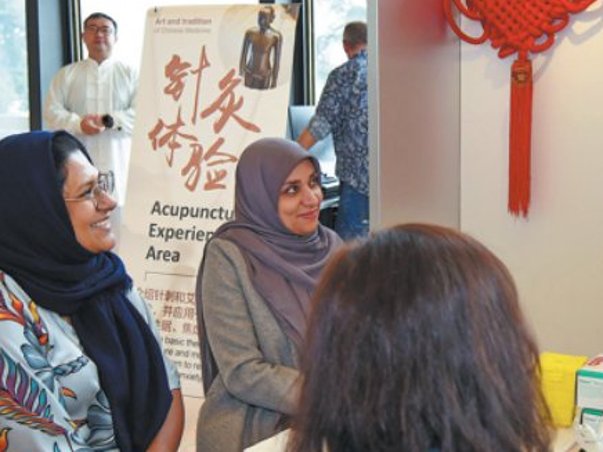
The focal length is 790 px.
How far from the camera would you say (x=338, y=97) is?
374 centimetres

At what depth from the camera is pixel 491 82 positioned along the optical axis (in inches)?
109

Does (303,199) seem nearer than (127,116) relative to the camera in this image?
Yes

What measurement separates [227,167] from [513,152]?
4.00 feet

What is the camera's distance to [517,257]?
278 cm

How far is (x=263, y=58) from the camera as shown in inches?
130

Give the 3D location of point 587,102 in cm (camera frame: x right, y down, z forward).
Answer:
(95, -41, 260)

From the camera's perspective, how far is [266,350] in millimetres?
1902

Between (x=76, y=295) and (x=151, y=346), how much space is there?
256mm

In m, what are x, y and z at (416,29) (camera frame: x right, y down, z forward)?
(0.39, -0.66, 2.66)

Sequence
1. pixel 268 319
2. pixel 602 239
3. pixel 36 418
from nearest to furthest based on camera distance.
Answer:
pixel 36 418, pixel 268 319, pixel 602 239

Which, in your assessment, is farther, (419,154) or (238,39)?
(238,39)

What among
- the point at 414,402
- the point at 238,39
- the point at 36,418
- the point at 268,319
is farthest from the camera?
the point at 238,39

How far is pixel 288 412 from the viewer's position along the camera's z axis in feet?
5.90

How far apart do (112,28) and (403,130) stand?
264 cm

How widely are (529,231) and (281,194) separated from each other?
111 centimetres

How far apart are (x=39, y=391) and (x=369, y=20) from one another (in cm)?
160

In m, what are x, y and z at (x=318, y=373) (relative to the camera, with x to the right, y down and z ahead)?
(0.02, 0.15, 0.78)

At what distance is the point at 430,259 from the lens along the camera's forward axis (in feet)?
2.54

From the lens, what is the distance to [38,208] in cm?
159

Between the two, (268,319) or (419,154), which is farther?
(419,154)

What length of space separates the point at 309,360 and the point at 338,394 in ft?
0.20

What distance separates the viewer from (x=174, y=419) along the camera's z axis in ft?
6.00
